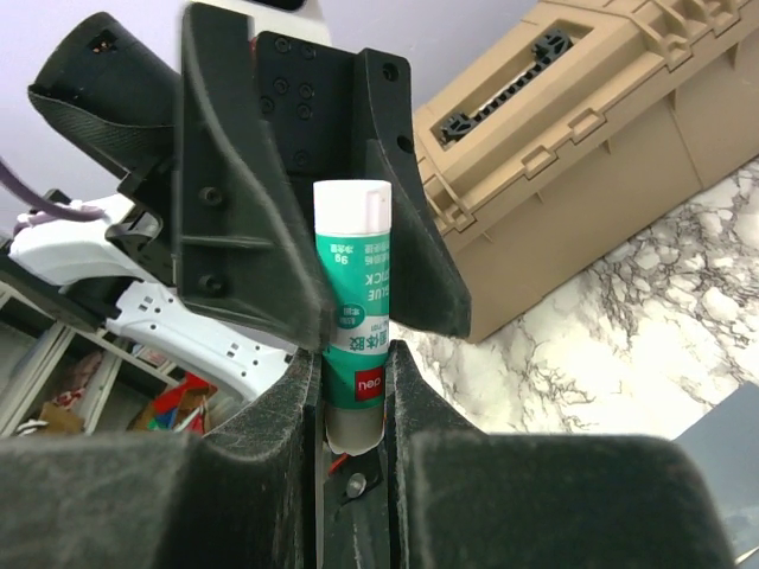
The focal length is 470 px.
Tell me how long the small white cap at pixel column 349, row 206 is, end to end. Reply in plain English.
The true length of the small white cap at pixel column 349, row 206, not its pixel size, is 2 centimeters.

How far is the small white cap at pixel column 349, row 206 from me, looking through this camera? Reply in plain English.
The range from the camera to the small white cap at pixel column 349, row 206 is 11 centimeters.

